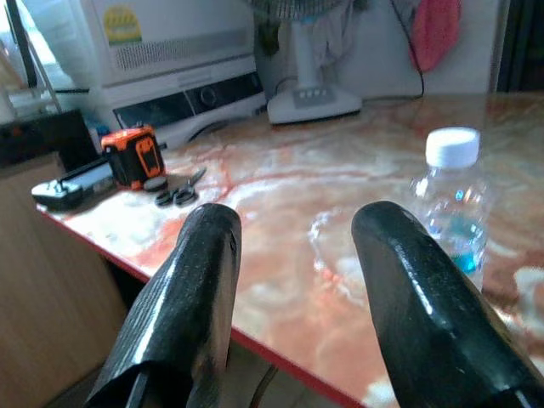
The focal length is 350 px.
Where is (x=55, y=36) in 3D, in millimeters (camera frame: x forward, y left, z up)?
(954, 615, 471)

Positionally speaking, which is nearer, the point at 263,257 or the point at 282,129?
the point at 263,257

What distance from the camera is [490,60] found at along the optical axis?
0.878 meters

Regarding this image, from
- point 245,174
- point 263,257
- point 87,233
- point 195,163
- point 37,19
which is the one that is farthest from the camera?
point 37,19

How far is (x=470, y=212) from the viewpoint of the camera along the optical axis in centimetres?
21.9

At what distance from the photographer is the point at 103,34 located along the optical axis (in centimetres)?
81.9

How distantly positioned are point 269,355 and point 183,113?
884mm

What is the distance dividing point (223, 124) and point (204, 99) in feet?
0.319

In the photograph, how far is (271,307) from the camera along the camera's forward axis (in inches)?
11.68

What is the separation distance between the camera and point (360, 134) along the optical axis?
0.681 metres

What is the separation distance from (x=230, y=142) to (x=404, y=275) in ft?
2.431

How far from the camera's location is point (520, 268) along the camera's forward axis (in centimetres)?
28.9

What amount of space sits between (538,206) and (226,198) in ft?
1.274

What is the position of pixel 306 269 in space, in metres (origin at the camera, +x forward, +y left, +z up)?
(0.334, -0.033, -0.066)

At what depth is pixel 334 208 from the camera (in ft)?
1.412

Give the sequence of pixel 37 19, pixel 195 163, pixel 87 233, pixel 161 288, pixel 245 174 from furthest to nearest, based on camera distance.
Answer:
pixel 37 19, pixel 195 163, pixel 245 174, pixel 87 233, pixel 161 288

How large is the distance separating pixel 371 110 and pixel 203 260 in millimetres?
844

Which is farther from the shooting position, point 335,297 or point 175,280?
point 335,297

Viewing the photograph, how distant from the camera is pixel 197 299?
6.4 centimetres

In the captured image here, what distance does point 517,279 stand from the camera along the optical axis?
278mm

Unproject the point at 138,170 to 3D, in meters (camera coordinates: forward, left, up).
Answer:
(0.595, 0.236, 0.056)

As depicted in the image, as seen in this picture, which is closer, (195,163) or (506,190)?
(506,190)

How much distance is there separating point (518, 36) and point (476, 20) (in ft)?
0.373
